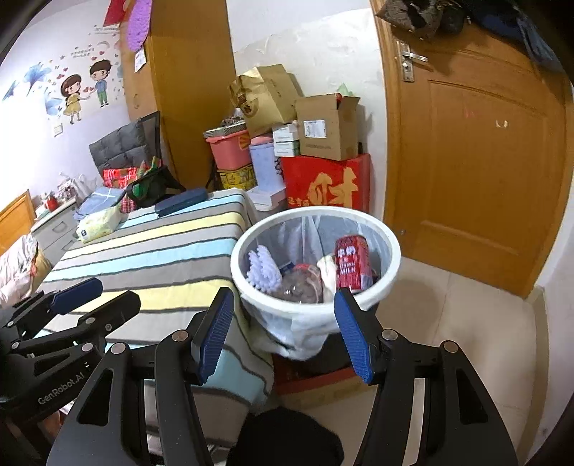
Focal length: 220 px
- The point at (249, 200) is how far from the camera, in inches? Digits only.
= 22.6
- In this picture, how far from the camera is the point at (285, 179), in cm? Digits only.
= 106.0
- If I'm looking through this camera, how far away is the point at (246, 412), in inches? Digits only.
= 6.7
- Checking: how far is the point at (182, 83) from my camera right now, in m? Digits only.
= 0.888
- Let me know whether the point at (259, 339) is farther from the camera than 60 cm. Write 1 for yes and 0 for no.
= 0
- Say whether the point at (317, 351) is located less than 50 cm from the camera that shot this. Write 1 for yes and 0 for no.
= 1
